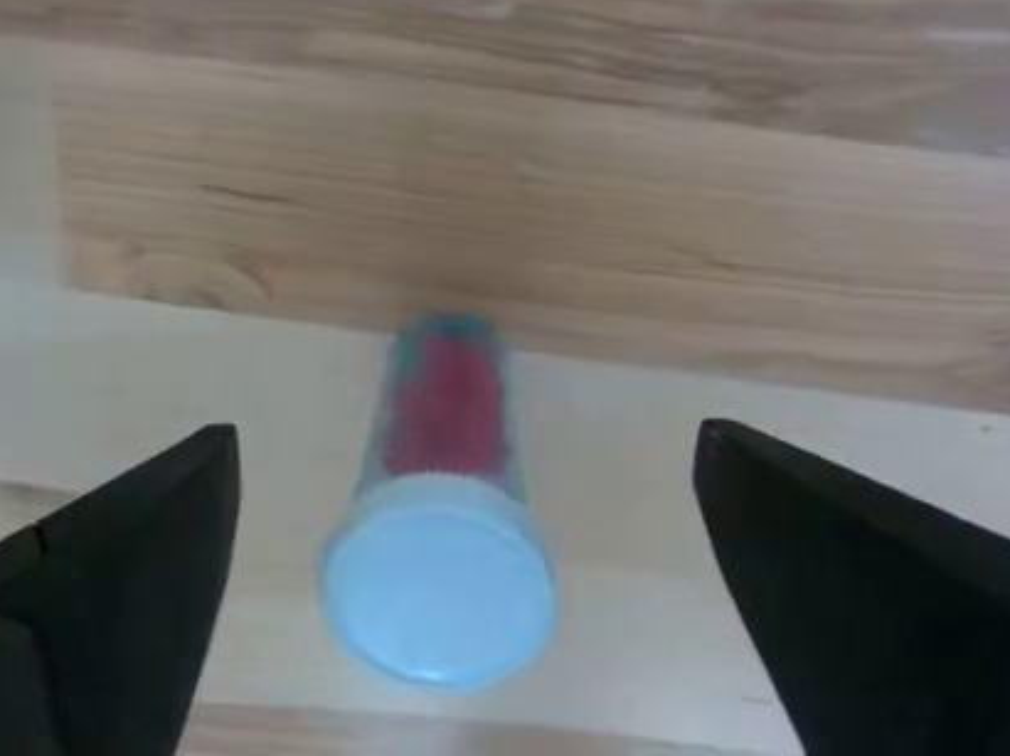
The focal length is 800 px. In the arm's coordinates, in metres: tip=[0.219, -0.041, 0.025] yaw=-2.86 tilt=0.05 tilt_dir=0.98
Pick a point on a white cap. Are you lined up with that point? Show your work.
White cap: pixel (439, 587)
Spot straight below the gripper: (468, 460)
Offset right in the picture ≈ -0.005 m
Offset up in the picture ≈ 0.001 m
Picture right, in the arm's axes = (cos(yaw), sin(yaw)) = (cos(-2.86), sin(-2.86)) = (-0.961, -0.278)
Picture up, in the arm's axes = (-sin(yaw), cos(yaw)) = (0.278, -0.961)
Move = offset right × picture right + offset up × picture up = -0.005 × (-0.961, -0.278) + 0.001 × (0.278, -0.961) = (0.005, 0.000) m
New position = tip + move = (0.219, -0.041) + (0.005, 0.000) = (0.224, -0.041) m
Distance to move = √(0.005² + 0.000²) = 0.005 m
Lined up (within 0.02 m)? 0.005 < 0.02, so yes
